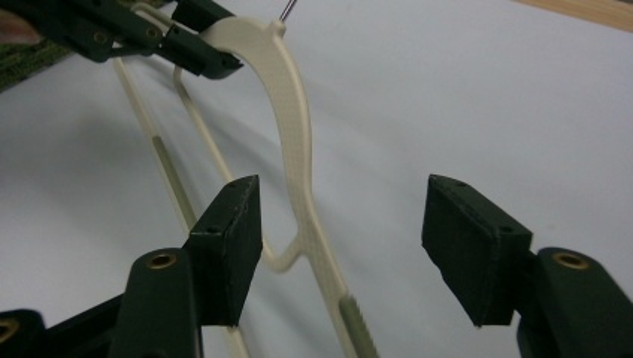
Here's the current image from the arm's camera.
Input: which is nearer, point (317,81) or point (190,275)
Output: point (190,275)
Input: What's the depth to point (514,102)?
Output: approx. 238 millimeters
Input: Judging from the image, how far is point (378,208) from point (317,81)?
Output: approx. 125 millimeters
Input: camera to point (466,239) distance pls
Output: approx. 79 millimeters
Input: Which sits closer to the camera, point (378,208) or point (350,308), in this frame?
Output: point (350,308)
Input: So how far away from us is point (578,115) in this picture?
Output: approx. 227 millimeters
